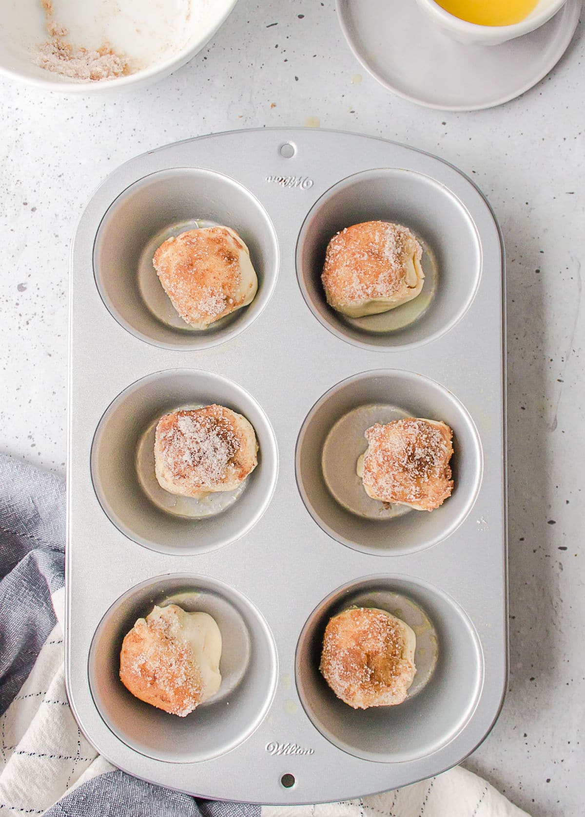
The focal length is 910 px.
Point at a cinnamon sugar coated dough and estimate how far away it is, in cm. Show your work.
Pixel: (172, 659)
Edges: (158, 708), (186, 613)
Size in pixels = √((186 − 158)² + (708 − 613)²) = 99 px
Actual size ≈ 4.9 cm
Depth = focal length × actual size / size in pixels = 910 × 4.9 / 99 = 45.0 cm
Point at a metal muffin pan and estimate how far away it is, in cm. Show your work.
Pixel: (297, 466)
Edges: (282, 128), (292, 800)
Size in pixels = √((292 − 282)² + (800 − 128)²) = 672 px
Actual size ≈ 32.8 cm
Depth = focal length × actual size / size in pixels = 910 × 32.8 / 672 = 44.4 cm
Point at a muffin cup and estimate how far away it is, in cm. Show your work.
Pixel: (234, 670)
Edges: (114, 733), (257, 611)
Size in pixels = √((257 − 114)² + (733 − 611)²) = 188 px
Actual size ≈ 9.4 cm
Depth = focal length × actual size / size in pixels = 910 × 9.4 / 188 = 45.5 cm
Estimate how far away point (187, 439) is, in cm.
45.1
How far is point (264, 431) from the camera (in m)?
0.45
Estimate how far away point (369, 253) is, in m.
0.45
